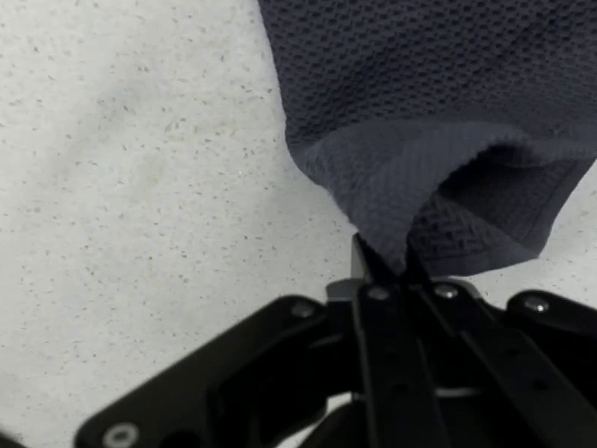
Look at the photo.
Operator: Compute the depth of point (x=143, y=111) in camera coordinates. In cm, please.
Robot: That's 28.2 cm.
Operator: Compute the depth of point (x=105, y=73) in camera coordinates. In cm, please.
Robot: That's 27.1 cm.
Operator: Compute the depth of point (x=307, y=247) in camera coordinates. In cm, please.
Robot: That's 33.1 cm.
Operator: Compute the depth of point (x=124, y=27) in camera coordinates. In cm, please.
Robot: That's 25.8 cm.
Operator: Compute the depth of point (x=193, y=156) in camera coordinates. In cm, please.
Robot: That's 29.7 cm.
Operator: Compute the depth of point (x=19, y=226) in camera coordinates. In cm, please.
Robot: That's 32.5 cm.
